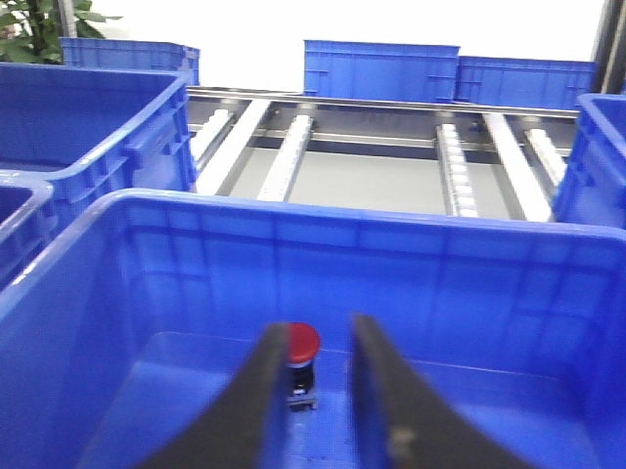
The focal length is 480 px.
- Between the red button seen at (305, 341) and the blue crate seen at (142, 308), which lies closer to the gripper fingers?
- The red button is the nearer one.
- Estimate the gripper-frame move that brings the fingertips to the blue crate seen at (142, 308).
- Go 16.3 cm left, 16.3 cm down and 29.9 cm forward.
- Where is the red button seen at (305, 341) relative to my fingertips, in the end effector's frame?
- The TCP reaches the red button seen at (305, 341) after a tool-frame translation of 0.8 cm left, 15.3 cm down and 23.0 cm forward.
